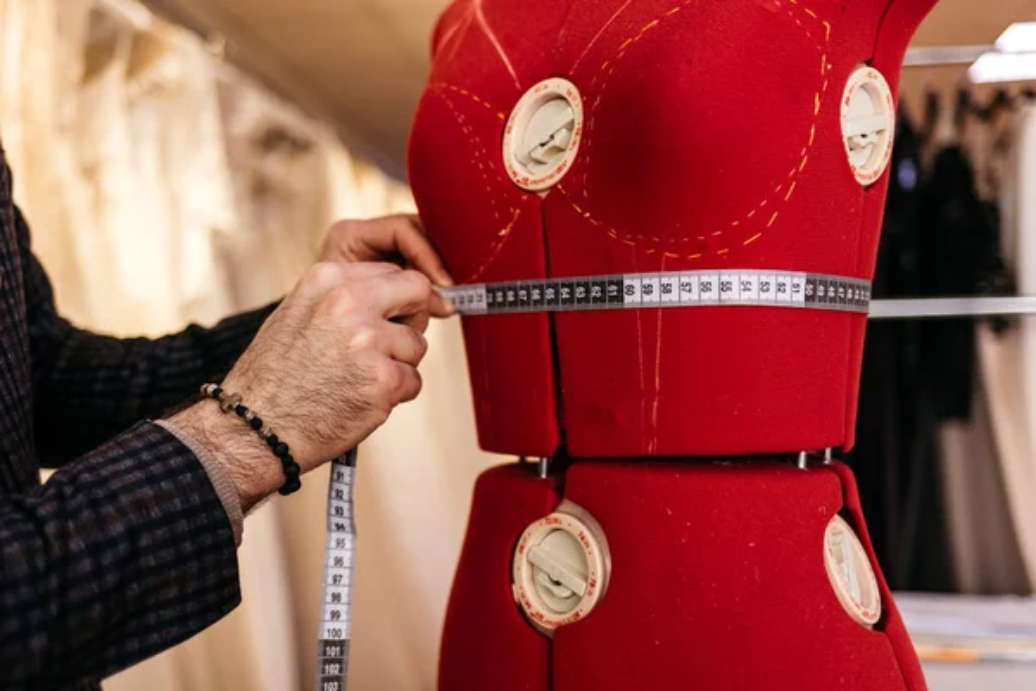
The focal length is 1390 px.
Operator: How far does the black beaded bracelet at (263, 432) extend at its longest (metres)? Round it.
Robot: 0.07 m.
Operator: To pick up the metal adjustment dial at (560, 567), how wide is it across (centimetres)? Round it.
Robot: 7 cm.
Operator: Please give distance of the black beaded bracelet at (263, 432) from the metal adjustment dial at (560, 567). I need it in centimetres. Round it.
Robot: 17 cm.
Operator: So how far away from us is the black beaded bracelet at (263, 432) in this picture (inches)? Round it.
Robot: 28 in.
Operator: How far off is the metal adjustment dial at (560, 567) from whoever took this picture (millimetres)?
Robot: 725 mm.
